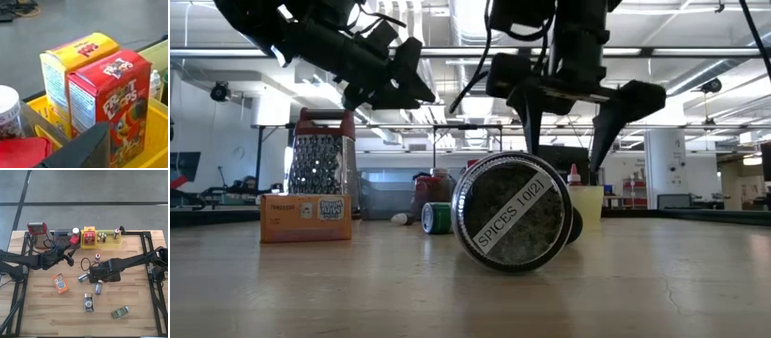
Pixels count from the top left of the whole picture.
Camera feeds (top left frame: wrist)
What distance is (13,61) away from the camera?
2.25 metres

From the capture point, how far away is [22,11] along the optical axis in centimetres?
294.7

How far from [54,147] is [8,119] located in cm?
4.8

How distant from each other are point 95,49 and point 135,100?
0.07m

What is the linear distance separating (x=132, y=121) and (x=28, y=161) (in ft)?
0.38

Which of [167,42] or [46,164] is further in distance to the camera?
[167,42]

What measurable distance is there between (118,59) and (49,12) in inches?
108.63

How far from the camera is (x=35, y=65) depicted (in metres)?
2.21

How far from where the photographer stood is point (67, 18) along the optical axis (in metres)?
2.83

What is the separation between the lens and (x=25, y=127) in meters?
0.30

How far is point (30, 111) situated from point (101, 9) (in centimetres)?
278.8

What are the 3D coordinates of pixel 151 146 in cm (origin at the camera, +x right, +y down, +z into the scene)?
(7.9, 7.2, 35.4)

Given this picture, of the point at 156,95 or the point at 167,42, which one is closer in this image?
the point at 156,95

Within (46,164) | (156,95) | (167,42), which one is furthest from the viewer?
(167,42)

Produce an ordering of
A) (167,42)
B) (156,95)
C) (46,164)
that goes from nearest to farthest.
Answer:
(46,164), (156,95), (167,42)

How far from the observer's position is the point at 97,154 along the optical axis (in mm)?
86

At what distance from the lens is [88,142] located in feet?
0.29

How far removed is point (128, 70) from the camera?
11.23 inches

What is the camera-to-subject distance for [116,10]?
9.728 feet

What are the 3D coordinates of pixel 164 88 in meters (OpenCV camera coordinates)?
(0.105, 0.006, 0.397)

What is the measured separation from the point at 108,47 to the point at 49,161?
0.821 feet

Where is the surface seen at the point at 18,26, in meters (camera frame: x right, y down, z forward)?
(-0.522, -0.475, 2.714)
